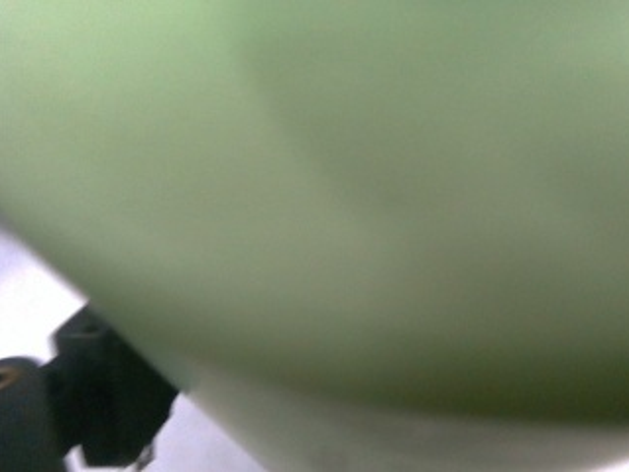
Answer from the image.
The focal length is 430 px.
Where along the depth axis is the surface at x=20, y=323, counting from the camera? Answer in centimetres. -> about 22.9 centimeters
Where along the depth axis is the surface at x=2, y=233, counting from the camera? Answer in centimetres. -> about 26.8 centimeters
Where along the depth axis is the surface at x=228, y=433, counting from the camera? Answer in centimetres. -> about 18.5 centimeters
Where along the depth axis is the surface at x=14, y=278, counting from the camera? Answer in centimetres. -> about 24.6 centimeters
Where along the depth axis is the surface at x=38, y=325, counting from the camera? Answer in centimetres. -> about 22.7 centimeters
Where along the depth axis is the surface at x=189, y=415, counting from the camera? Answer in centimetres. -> about 19.3 centimeters
